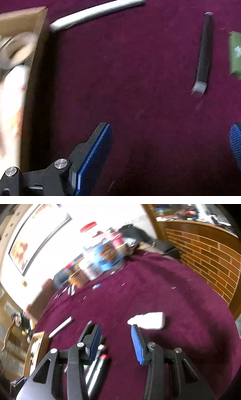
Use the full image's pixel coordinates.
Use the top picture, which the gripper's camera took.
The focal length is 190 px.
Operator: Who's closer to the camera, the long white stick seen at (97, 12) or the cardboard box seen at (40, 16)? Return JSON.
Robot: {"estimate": "cardboard box"}
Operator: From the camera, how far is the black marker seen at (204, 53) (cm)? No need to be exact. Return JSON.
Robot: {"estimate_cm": 21}
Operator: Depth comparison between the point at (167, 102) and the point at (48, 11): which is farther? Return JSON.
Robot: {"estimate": "point at (48, 11)"}
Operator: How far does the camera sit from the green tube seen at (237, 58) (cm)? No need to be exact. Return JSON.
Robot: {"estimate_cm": 20}
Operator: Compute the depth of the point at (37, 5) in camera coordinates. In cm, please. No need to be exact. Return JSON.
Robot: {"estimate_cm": 28}
